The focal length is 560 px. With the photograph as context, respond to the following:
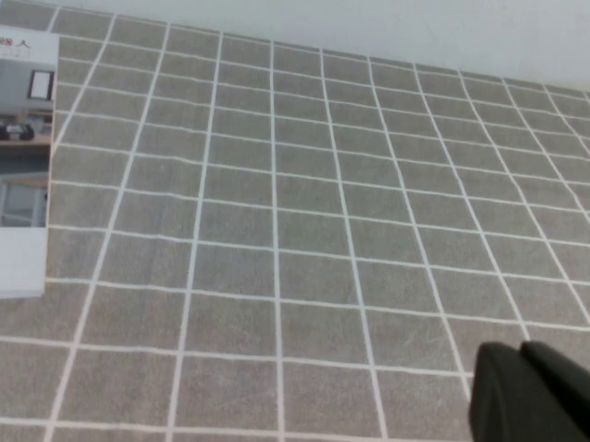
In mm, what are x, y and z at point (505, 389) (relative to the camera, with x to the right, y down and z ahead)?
(36, 26, 95)

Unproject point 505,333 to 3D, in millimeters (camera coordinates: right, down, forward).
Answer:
(123, 58, 325)

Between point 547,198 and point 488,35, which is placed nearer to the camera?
point 547,198

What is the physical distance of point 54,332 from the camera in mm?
265

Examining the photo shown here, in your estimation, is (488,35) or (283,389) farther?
(488,35)

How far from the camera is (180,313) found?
28.8 centimetres

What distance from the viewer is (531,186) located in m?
0.45

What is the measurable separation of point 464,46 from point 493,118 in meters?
0.10

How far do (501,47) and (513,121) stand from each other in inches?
3.99

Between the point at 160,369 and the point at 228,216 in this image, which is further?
the point at 228,216

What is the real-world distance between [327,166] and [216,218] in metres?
0.11

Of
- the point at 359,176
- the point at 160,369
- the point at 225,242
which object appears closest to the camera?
the point at 160,369

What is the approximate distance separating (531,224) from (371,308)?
16.7 centimetres

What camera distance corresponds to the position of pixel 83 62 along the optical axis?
450mm

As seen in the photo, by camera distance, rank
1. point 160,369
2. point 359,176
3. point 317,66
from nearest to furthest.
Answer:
point 160,369 → point 359,176 → point 317,66

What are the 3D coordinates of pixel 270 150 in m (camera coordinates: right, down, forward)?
(-0.017, -0.061, 0.413)

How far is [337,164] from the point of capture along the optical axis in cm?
41.7

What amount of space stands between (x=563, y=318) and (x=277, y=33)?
37.0 cm

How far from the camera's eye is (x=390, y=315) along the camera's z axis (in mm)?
317

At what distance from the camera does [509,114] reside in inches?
21.15

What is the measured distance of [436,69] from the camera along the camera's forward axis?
1.902 ft

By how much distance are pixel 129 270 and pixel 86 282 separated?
0.074 feet

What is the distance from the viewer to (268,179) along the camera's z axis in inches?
15.22
